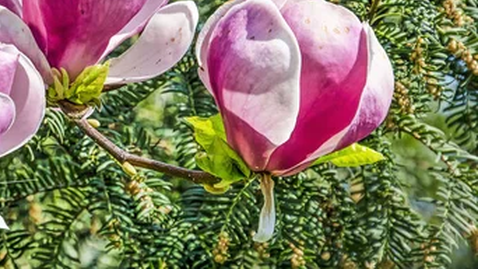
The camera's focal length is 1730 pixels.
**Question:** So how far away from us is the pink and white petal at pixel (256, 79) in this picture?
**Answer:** 686 millimetres.

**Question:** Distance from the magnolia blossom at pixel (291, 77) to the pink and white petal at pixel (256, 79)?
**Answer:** 14 millimetres.

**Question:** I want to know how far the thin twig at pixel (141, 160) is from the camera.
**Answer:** 703 millimetres.

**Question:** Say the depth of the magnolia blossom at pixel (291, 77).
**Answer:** 680 millimetres.

